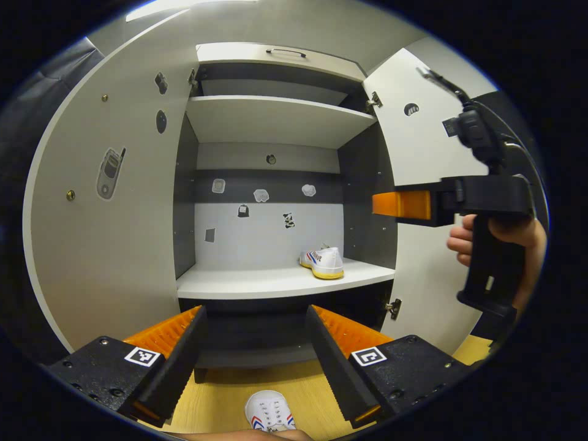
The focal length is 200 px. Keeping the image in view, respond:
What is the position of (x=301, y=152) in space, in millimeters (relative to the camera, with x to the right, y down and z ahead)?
(32, -252, 613)

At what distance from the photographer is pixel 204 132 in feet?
1.484

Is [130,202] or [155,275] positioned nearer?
[130,202]

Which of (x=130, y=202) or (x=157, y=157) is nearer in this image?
(x=130, y=202)

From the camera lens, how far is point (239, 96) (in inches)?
13.16

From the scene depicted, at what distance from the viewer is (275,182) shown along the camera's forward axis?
583mm

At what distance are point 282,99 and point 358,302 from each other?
638mm

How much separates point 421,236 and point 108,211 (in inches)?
17.98

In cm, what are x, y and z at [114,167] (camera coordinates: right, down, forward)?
(-14.6, -5.3, 10.6)

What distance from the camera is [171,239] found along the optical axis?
0.258m

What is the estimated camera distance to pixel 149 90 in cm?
12.7

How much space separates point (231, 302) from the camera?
0.510 meters

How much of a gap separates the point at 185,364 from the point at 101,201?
0.468 feet

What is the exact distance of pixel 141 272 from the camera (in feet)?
0.503

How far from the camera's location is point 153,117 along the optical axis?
0.526 feet

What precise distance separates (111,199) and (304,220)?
0.540 metres

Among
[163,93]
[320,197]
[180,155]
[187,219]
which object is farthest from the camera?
[320,197]

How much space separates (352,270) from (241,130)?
50.8 centimetres

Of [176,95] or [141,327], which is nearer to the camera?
[141,327]

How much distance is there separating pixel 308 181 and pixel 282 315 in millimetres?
480

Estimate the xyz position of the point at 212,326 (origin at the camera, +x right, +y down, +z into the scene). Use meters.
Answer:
(-0.202, 0.326, 0.417)

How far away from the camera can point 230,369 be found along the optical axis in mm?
263

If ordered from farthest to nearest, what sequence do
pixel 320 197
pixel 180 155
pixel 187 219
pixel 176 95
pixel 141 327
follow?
pixel 320 197, pixel 187 219, pixel 180 155, pixel 176 95, pixel 141 327
